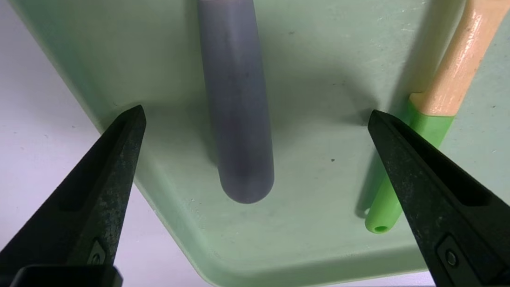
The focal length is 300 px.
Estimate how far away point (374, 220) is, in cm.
15.0
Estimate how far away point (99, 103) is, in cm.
12.4
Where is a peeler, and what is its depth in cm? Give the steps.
Position in the image: (236, 99)
Edges: (205, 83), (264, 76)
Apparent size = √((264 − 205)² + (83 − 76)²) = 59 px
True size ≈ 2.1 cm
Depth = focal length × true size ÷ apparent size = 300 × 2.1 ÷ 59 = 10.7 cm
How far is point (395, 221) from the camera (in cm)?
15.1
